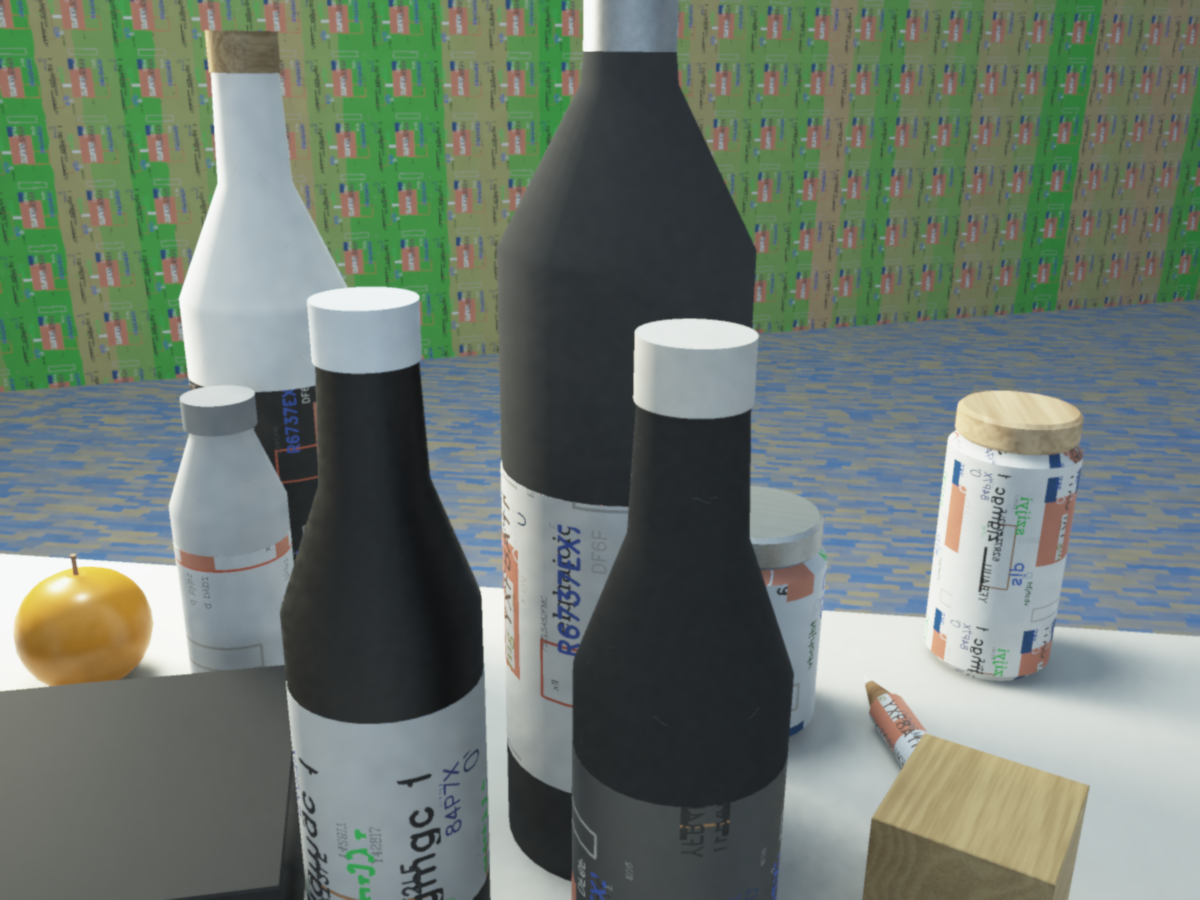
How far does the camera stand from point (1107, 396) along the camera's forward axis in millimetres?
3235

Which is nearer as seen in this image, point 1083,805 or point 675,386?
point 675,386

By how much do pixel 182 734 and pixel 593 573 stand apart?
0.17m

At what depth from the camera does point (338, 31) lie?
10.307ft

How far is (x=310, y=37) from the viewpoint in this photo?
10.246 feet

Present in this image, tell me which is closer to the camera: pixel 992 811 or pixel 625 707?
pixel 625 707

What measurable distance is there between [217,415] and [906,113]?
373.8 cm

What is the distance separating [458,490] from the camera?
98.38 inches

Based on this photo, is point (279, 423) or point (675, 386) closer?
point (675, 386)

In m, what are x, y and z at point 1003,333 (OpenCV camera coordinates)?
(1.424, -0.411, 3.940)

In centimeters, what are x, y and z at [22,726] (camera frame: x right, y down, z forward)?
(-21.6, 10.3, 41.7)

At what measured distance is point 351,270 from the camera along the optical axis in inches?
132.66

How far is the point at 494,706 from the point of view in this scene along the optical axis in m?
0.53

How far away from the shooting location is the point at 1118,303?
4.39 m

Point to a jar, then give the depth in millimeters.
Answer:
(1003,533), 527 millimeters

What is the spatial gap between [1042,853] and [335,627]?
0.23 meters

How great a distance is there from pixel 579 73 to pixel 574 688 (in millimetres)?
3330

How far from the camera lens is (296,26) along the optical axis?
310.2 cm
